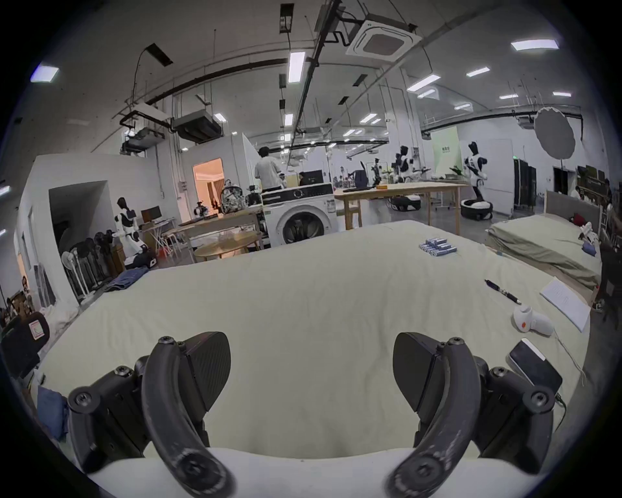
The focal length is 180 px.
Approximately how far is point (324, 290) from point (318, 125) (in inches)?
374.10

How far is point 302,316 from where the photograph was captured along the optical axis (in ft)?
1.431

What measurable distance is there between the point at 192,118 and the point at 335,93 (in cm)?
649.3

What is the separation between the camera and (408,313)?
0.377m

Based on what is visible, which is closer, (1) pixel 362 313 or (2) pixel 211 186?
(1) pixel 362 313

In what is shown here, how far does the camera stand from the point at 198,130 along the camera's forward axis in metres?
4.083

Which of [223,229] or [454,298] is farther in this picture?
[223,229]

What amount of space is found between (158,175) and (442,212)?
8.284m

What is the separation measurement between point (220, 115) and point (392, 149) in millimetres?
7476

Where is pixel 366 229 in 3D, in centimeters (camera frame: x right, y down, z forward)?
(32.2, -11.3, 102.7)

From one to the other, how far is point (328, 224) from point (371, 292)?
3.741 ft

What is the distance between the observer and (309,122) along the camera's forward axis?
7.648 metres

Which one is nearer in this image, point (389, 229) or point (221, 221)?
point (389, 229)

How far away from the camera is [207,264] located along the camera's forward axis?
89.0cm

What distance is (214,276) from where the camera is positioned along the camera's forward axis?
734 millimetres

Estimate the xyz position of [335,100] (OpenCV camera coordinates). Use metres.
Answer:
(1.203, -7.400, 7.164)

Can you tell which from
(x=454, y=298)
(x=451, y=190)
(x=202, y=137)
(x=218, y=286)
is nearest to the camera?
(x=454, y=298)

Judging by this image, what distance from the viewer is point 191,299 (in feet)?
1.852

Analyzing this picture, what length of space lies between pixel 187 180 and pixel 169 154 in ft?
4.043

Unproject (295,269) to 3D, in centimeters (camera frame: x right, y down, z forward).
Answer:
(-5.9, 7.9, 69.2)

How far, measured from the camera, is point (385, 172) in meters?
6.064

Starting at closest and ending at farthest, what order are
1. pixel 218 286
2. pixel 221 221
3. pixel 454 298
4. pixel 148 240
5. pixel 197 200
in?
pixel 454 298, pixel 218 286, pixel 221 221, pixel 148 240, pixel 197 200

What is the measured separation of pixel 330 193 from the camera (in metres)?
1.478
